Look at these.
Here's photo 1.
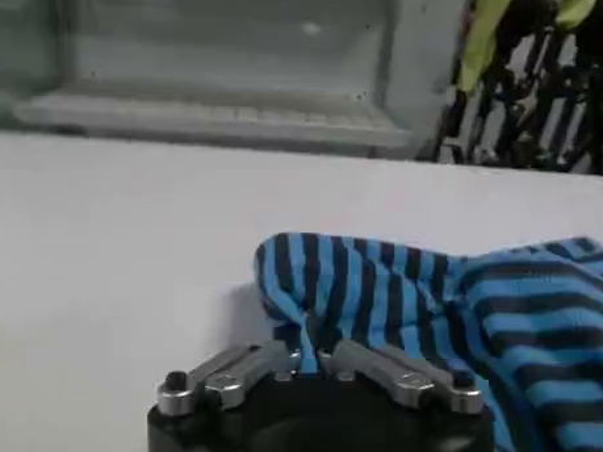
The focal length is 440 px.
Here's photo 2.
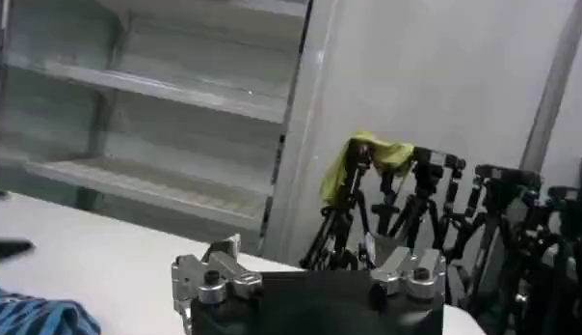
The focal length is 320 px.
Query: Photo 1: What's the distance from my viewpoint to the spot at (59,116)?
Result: ~92.6 cm
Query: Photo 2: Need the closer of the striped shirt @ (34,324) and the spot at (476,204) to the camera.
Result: the striped shirt @ (34,324)
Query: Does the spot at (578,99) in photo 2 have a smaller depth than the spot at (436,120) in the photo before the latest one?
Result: no
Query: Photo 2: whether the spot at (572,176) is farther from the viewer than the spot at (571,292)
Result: yes
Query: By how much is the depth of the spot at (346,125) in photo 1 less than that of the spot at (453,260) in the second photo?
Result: 24.0 cm
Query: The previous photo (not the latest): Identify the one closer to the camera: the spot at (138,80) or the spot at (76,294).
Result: the spot at (76,294)
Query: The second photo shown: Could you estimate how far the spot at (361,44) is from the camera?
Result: ~152.1 cm
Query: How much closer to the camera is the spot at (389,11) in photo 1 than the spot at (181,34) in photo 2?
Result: 22.5 cm
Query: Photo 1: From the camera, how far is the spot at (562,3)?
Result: ~105.3 cm
